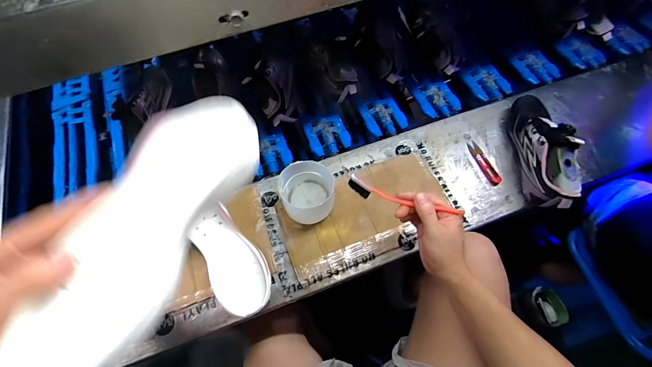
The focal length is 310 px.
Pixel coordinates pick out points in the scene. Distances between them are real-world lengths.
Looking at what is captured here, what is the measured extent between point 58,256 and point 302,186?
38.8 cm

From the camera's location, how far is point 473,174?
61.6cm

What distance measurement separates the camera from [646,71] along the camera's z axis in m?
0.712

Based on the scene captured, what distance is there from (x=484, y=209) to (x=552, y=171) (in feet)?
0.414

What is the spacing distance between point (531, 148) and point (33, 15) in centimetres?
71.6

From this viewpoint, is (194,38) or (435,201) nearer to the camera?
(194,38)

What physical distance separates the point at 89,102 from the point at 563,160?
103.1 cm

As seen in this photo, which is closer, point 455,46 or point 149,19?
point 149,19

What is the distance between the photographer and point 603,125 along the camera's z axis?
2.230 feet

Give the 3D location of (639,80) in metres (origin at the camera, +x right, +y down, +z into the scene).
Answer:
(0.714, -0.234, 0.700)

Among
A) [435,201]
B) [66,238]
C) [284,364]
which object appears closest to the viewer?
[66,238]

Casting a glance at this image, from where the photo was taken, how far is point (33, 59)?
308 mm

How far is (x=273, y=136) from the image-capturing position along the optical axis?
2.285ft

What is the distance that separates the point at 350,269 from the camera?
541 millimetres

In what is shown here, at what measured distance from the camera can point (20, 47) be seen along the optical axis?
293 millimetres

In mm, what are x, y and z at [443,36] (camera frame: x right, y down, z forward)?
(277, -348, 728)

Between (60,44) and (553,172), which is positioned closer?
(60,44)

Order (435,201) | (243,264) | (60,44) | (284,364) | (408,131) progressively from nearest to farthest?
(60,44)
(435,201)
(243,264)
(284,364)
(408,131)

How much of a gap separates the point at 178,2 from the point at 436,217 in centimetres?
39.9

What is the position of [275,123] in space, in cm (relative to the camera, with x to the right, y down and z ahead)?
(-10.9, -13.0, 66.1)

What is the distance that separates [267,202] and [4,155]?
22.30 inches

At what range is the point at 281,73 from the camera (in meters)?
0.710

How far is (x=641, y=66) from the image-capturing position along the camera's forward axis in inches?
28.44
